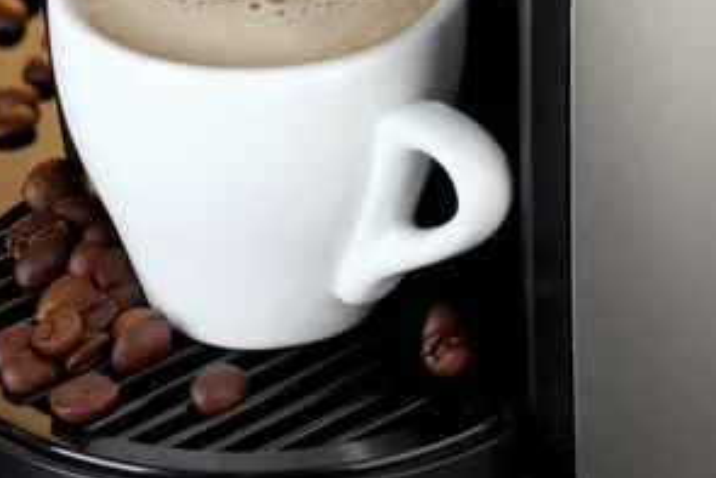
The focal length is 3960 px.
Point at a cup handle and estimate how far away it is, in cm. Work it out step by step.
Position in the image: (404, 188)
Edge pixels: (348, 304), (474, 120)
Size in the image = √((474 − 348)² + (304 − 120)²) = 223 px
Physical size ≈ 4.0 cm
Distance from the camera = focal length × physical size ÷ size in the image = 3960 × 4.0 ÷ 223 = 71.0 cm
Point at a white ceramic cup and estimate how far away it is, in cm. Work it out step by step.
Position in the image: (275, 158)
Edge pixels: (66, 120), (508, 197)
Size in the image = √((508 − 66)² + (197 − 120)²) = 449 px
Physical size ≈ 8.0 cm
Distance from the camera = focal length × physical size ÷ size in the image = 3960 × 8.0 ÷ 449 = 70.6 cm
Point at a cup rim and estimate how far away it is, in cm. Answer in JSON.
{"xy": [256, 74], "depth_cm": 69.2}
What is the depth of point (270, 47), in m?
0.705
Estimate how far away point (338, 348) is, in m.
0.734
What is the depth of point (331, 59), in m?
0.697
